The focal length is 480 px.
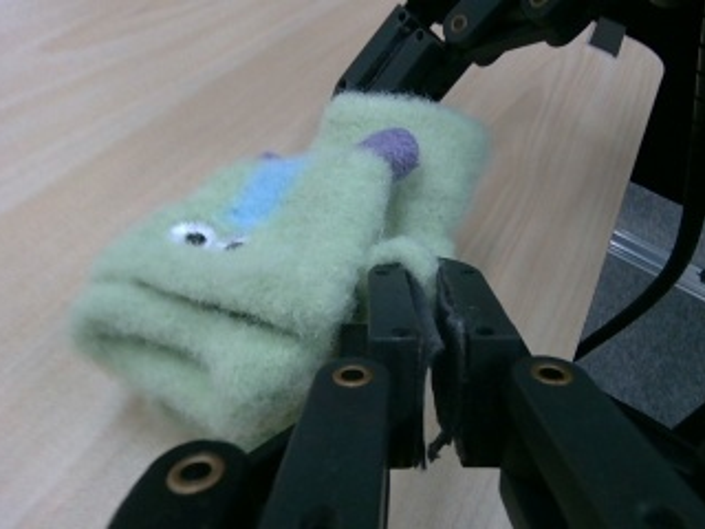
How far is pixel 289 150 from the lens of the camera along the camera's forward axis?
202 mm

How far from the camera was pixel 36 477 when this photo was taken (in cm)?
12.2

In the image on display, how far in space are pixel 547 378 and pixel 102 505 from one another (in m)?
0.112

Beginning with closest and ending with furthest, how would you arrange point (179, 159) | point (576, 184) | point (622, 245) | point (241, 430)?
1. point (241, 430)
2. point (179, 159)
3. point (576, 184)
4. point (622, 245)

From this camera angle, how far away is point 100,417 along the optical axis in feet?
0.433

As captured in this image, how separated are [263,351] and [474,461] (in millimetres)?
41

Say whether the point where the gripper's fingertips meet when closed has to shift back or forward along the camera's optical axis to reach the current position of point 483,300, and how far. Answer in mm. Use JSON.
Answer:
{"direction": "back", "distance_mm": 31}

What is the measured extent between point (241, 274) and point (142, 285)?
0.084 feet

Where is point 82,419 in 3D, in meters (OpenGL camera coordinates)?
(-0.071, -0.041, -0.131)

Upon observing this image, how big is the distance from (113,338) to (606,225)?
197 millimetres

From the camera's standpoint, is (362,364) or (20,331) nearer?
(362,364)

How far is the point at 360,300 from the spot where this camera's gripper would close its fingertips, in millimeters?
24

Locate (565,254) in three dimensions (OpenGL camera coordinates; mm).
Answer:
(89, 4, -195)

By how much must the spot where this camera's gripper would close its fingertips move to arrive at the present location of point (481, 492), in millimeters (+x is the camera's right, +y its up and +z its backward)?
(20, -58, -22)

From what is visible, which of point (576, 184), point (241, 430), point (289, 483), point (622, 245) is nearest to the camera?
point (289, 483)

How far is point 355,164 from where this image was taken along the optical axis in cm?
11.5

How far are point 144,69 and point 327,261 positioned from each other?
0.174 meters

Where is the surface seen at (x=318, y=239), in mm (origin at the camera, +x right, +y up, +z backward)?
(-7, 5, -103)

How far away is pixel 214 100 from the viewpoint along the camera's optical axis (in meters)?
0.213

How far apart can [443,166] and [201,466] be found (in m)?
0.099

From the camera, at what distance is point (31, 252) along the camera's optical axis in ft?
0.516

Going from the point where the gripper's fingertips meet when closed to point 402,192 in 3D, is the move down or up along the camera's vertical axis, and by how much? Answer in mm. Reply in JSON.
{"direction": "up", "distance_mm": 27}

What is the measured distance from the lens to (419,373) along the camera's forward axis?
72mm

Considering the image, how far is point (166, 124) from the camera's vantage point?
200 millimetres

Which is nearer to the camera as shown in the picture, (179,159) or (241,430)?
(241,430)

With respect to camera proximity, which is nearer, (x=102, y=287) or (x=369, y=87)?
(x=102, y=287)

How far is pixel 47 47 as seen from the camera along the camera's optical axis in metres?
0.215
